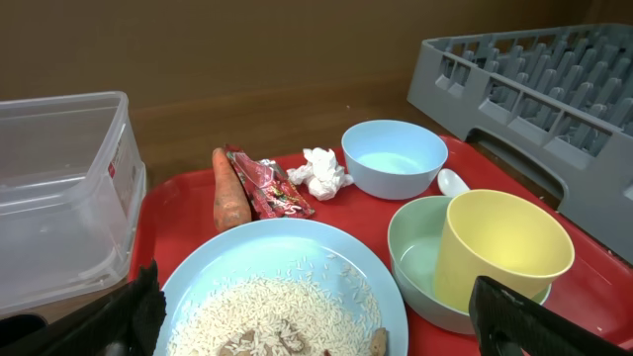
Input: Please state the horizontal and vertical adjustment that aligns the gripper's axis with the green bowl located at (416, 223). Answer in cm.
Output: right: 9.2cm and down: 9.5cm
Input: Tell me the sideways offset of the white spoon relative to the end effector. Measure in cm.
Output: right: 15.1cm
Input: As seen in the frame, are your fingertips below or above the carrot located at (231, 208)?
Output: below
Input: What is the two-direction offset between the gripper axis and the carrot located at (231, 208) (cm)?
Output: left: 8.0cm and down: 8.4cm
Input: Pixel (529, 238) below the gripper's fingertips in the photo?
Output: no
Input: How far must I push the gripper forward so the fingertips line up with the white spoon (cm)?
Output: 26.2cm
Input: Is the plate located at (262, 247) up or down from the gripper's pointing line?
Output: down
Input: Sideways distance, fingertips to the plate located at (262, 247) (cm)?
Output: left: 5.0cm
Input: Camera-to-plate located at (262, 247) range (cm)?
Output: 29.6cm
